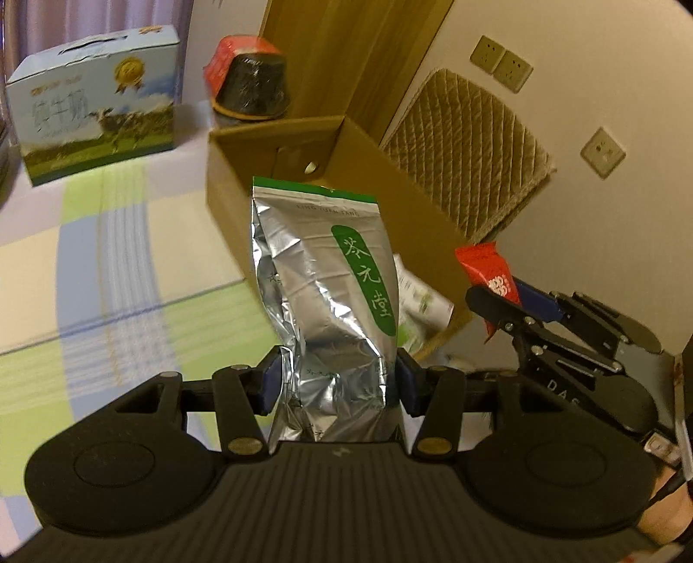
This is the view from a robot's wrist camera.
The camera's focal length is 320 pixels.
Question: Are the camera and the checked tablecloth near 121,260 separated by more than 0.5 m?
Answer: No.

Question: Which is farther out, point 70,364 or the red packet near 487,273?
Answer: Point 70,364 is deeper.

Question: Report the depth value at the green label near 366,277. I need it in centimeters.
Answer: Estimated at 14.3 cm.

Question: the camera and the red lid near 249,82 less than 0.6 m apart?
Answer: Yes.

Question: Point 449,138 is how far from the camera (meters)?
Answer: Somewhere near 0.756 m.

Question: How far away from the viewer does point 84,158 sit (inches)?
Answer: Point 84,158 sits about 14.7 in away.

